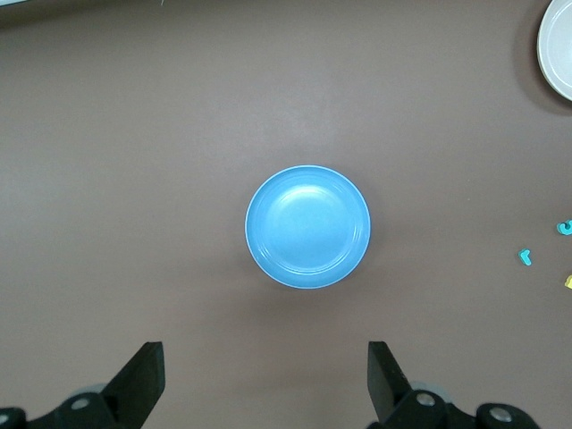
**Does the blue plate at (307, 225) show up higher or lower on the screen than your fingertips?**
higher

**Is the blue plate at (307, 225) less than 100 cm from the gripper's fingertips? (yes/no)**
yes

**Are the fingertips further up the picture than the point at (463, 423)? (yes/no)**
yes

